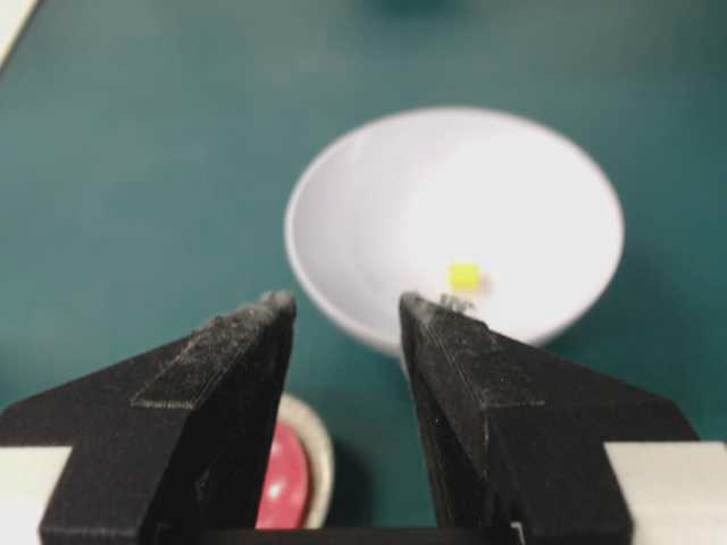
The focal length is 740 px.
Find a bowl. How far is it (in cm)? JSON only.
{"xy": [456, 172], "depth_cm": 40.4}
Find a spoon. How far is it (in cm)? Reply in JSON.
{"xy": [283, 481], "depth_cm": 30.5}
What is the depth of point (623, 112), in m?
0.478
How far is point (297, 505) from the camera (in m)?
0.297
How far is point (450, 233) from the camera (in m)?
0.404
